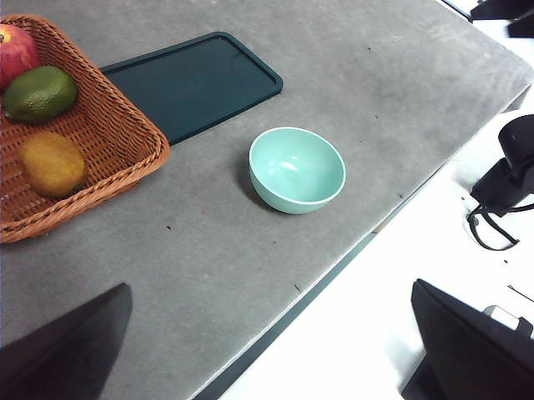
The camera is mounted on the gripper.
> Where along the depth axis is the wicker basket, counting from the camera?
Approximately 43.4 cm.
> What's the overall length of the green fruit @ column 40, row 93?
Approximately 7.9 cm.
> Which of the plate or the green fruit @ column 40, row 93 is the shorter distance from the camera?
The green fruit.
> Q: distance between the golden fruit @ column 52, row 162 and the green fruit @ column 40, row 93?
Approximately 10.0 cm.
